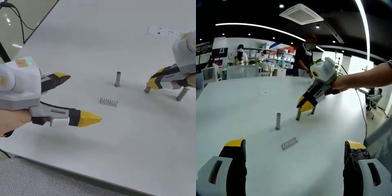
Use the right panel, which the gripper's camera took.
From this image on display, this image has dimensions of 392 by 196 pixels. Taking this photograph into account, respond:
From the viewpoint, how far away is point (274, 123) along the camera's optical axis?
27.9 centimetres

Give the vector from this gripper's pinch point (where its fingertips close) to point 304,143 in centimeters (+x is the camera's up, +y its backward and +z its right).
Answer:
(-6.4, -10.4, 2.1)

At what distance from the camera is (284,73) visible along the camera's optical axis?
3421 millimetres

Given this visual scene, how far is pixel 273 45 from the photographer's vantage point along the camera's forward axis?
4628mm

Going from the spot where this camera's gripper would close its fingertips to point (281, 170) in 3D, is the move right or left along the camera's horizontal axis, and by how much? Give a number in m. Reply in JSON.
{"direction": "left", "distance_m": 0.036}

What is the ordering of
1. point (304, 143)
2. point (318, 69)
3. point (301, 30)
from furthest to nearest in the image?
point (301, 30) > point (318, 69) > point (304, 143)

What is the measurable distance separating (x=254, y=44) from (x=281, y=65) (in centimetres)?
228.0

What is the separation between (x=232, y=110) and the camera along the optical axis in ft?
0.964

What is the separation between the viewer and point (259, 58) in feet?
10.145

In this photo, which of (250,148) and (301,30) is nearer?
(250,148)

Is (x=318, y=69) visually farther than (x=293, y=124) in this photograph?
No

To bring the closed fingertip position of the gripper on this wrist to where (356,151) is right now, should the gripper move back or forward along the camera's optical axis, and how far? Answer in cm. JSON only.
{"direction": "back", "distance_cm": 4.7}

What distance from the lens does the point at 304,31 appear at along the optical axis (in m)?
3.653

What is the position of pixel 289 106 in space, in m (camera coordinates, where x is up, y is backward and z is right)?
(-0.042, -0.413, -0.023)

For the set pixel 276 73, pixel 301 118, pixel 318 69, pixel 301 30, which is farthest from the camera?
pixel 301 30

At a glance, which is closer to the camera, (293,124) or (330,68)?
(330,68)

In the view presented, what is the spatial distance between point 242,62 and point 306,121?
228.8 centimetres

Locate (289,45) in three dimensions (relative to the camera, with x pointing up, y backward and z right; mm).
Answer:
(3527, -5040, -317)

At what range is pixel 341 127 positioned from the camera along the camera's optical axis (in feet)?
0.997

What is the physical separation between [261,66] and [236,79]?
2.073 metres

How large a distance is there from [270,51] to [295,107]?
16.593ft

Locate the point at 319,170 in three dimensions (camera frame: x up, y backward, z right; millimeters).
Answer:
(-163, -136, 55)

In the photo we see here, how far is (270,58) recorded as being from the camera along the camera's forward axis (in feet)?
14.232

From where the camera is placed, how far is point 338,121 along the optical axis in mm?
343

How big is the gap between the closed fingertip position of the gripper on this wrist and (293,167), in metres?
0.093

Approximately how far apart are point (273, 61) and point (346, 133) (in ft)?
16.053

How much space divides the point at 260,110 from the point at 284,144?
0.625 feet
